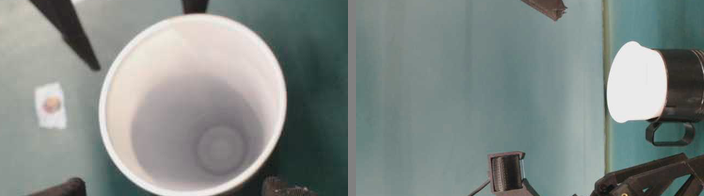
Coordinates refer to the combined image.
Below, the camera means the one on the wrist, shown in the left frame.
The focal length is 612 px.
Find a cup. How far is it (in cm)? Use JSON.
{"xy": [196, 110], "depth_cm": 31.5}
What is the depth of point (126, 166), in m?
0.253
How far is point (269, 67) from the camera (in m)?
0.251
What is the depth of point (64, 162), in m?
0.354
